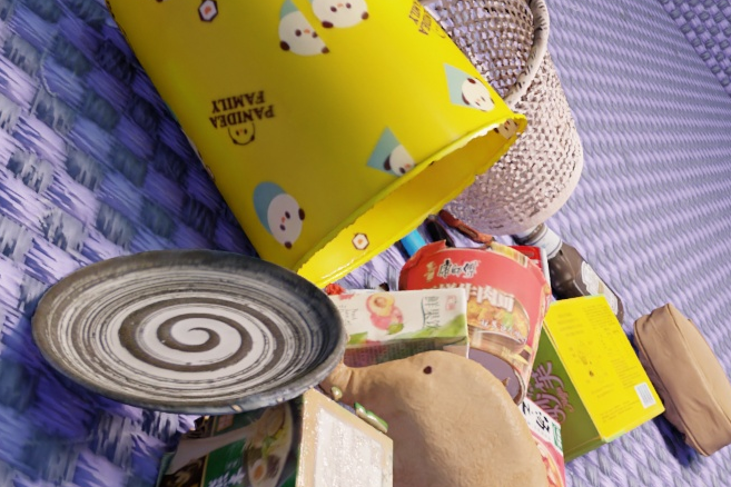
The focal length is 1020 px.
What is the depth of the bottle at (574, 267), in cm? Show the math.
Edges: (535, 227), (621, 322)
Real span ≈ 15.9 cm
Span in pixels = √((621 − 535)² + (322 − 227)²) = 128 px
Depth = focal length × real span ÷ span in pixels = 1020 × 15.9 ÷ 128 = 126.7 cm
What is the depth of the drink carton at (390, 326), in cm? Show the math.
Edges: (344, 329), (467, 317)
Real span ≈ 9.4 cm
Span in pixels = √((467 − 344)² + (329 − 317)²) = 124 px
Depth = focal length × real span ÷ span in pixels = 1020 × 9.4 ÷ 124 = 77.3 cm
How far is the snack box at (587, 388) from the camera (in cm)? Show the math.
Edges: (551, 302), (623, 434)
Real span ≈ 16.3 cm
Span in pixels = √((623 − 551)² + (434 − 302)²) = 150 px
Depth = focal length × real span ÷ span in pixels = 1020 × 16.3 ÷ 150 = 110.8 cm
